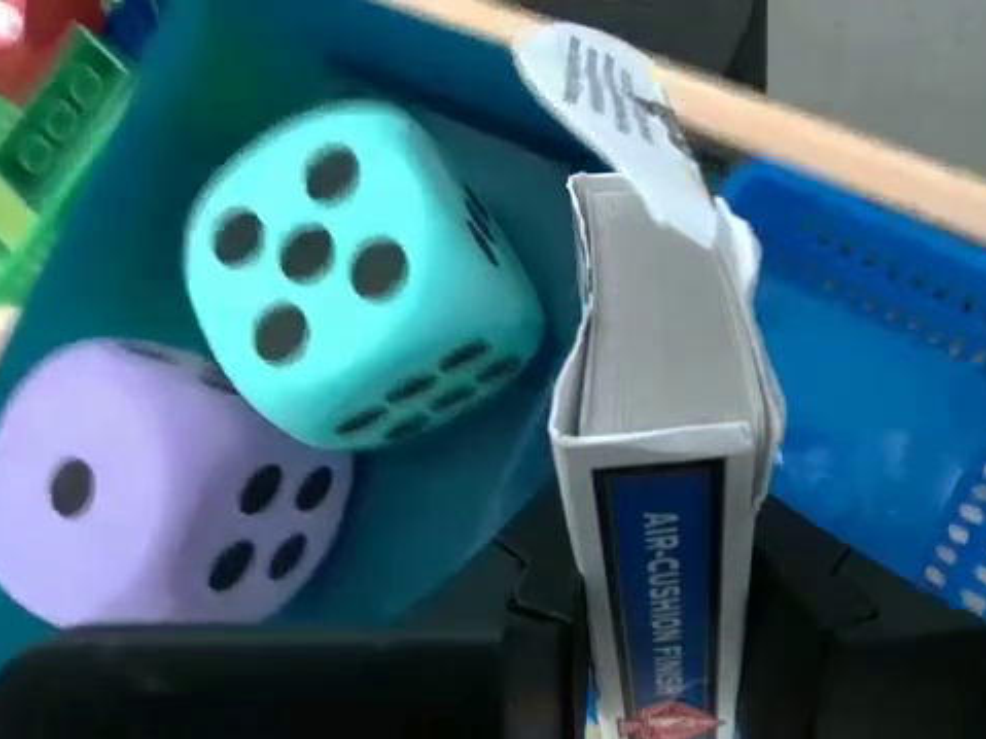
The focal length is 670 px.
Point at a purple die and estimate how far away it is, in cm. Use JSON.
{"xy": [145, 495], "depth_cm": 18.3}
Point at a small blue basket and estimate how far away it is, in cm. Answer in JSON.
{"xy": [958, 435], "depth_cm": 20.7}
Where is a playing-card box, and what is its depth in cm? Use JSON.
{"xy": [659, 414], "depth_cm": 6.1}
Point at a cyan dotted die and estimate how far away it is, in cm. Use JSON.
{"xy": [350, 270], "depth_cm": 17.8}
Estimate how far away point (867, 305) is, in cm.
20.9
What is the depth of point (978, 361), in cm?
20.0
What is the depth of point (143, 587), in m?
0.183
